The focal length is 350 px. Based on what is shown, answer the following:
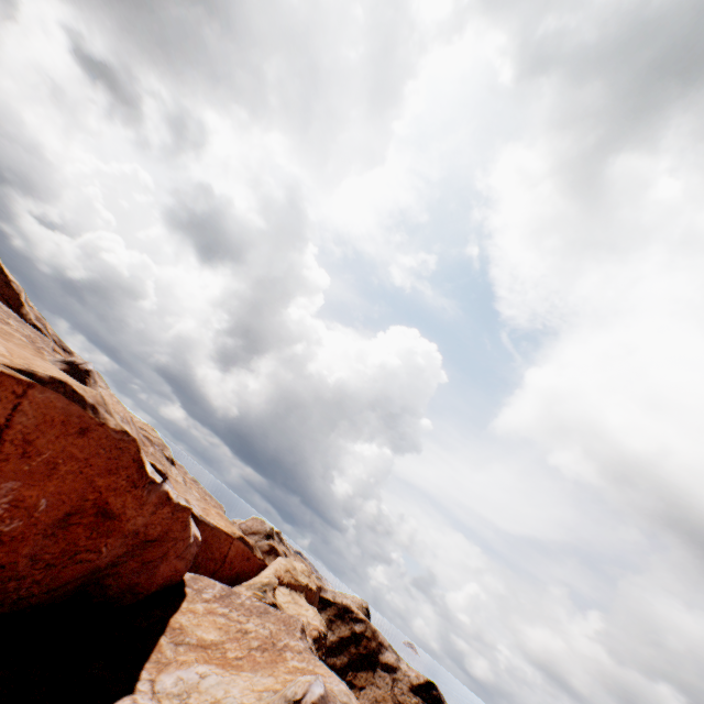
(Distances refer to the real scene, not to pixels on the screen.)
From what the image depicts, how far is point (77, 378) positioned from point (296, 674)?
80.1 feet

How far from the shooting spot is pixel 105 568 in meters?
18.0

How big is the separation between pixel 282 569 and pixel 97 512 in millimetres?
30011

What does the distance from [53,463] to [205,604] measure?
17.0 meters

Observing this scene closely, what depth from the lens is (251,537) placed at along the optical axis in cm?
5369

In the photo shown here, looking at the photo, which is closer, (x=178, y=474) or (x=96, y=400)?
(x=96, y=400)

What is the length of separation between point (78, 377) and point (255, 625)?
2144cm

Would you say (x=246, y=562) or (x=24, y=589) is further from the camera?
(x=246, y=562)

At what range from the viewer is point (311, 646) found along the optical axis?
1246 inches

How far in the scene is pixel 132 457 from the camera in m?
14.7

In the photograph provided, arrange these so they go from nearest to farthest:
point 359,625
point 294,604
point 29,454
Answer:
point 29,454
point 294,604
point 359,625

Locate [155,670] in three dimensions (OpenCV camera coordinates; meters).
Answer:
(-9.22, 14.96, 16.53)

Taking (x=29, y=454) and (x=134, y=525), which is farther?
(x=134, y=525)

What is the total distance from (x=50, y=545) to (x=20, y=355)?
7557 mm

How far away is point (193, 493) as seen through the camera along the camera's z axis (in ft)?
143

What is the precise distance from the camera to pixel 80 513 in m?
14.1

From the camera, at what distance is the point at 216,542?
34688mm

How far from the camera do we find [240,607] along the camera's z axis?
23.6 meters

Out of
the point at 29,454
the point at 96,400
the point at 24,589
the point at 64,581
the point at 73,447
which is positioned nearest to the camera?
the point at 29,454

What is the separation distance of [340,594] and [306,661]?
3535 centimetres

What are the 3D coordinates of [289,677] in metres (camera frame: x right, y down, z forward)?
(-3.28, 17.14, 18.56)

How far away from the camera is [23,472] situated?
11117mm

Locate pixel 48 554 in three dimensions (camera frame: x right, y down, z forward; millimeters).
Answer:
(-12026, 8054, 13969)
